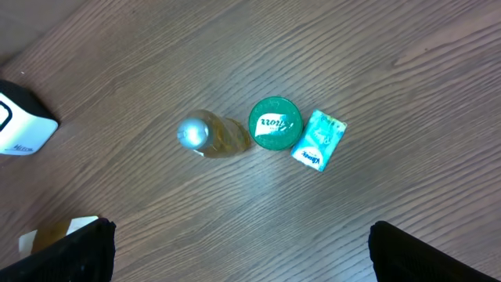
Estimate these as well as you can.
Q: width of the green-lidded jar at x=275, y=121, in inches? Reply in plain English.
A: 2.5 inches
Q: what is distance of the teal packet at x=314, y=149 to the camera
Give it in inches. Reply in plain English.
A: 13.7 inches.
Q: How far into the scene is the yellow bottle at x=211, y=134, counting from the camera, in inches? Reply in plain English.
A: Depth: 9.4 inches.
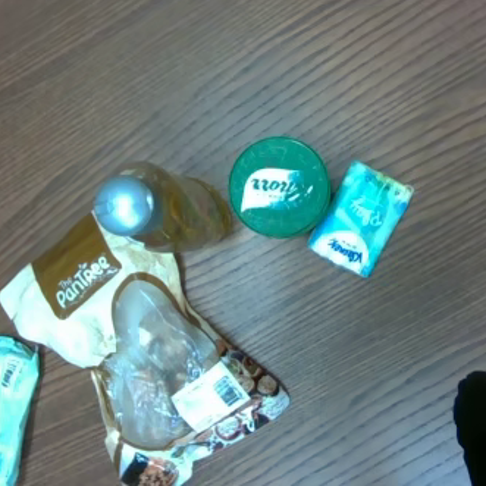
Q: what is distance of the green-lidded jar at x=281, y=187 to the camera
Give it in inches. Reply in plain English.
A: 11.8 inches.
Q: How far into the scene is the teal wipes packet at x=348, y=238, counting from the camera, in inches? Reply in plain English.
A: Depth: 13.9 inches.
